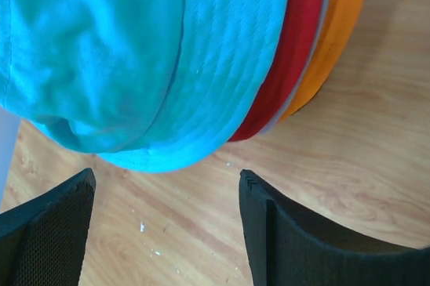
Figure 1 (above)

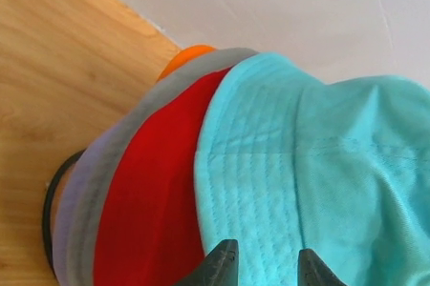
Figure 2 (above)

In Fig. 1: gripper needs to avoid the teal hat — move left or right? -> Right
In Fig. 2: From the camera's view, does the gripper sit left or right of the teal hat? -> Left
